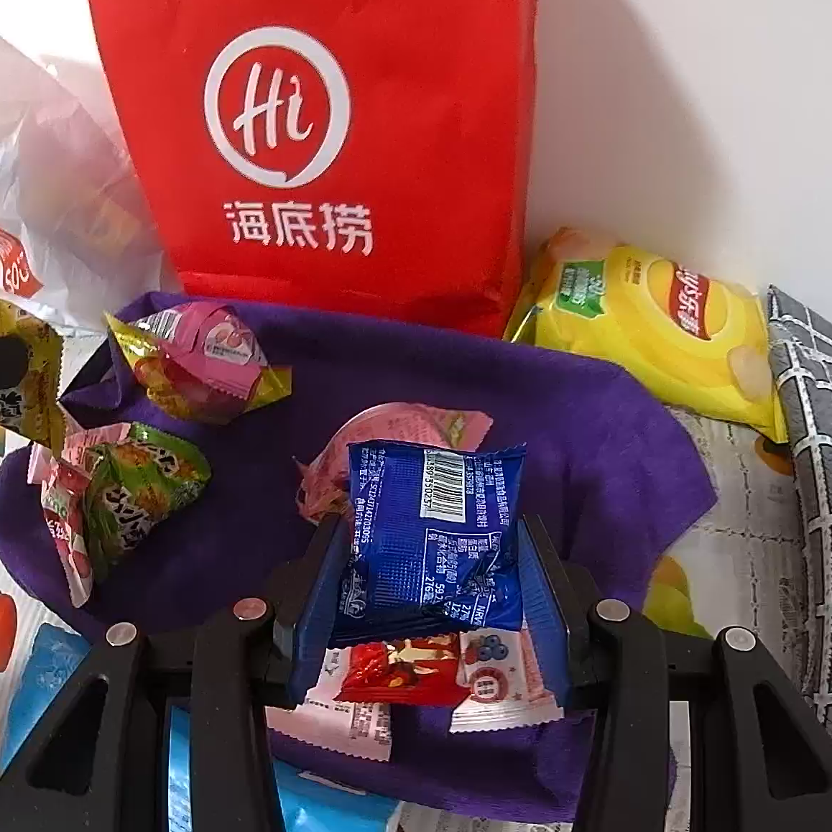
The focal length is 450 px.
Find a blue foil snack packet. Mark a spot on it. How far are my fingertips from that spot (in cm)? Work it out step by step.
Where the fingertips would meet: at (435, 535), depth ≈ 12.9 cm
Blue foil snack packet: at (432, 547), depth ≈ 10.7 cm
Ahead = object depth - fingertip depth = 10.7 - 12.9 = -2.2 cm
Right of the fingertips ≈ -0.1 cm
Down from the fingertips ≈ -0.3 cm
Total distance = sqrt(ahead^2 + right^2 + down^2) = sqrt((-2.2)^2 + (-0.1)^2 + (-0.3)^2) = 2.2 cm
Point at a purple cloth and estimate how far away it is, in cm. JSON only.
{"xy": [616, 480], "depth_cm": 18.6}
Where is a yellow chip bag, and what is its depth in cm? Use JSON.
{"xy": [687, 334], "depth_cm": 22.5}
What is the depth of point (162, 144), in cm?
18.0
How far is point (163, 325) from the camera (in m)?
0.195
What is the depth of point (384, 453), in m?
0.128
